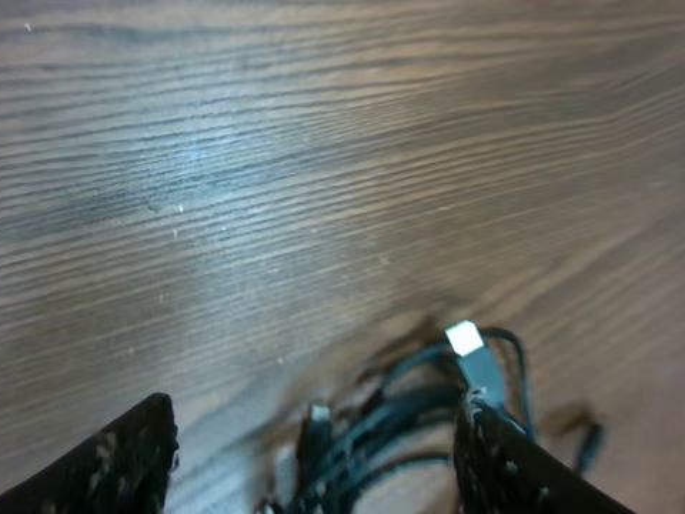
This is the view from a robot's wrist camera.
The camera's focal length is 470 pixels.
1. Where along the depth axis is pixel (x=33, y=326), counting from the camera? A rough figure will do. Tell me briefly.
Roughly 17 cm.
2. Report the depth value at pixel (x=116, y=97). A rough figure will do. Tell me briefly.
Somewhere near 18 cm.
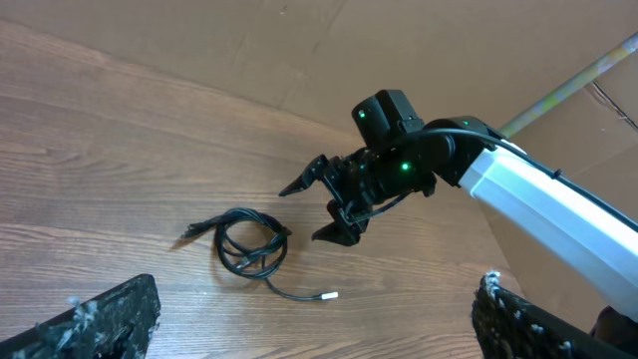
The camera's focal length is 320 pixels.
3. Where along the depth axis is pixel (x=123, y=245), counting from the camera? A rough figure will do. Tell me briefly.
Roughly 45 cm.
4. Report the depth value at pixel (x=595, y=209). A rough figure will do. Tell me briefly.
Somewhere near 29 cm.
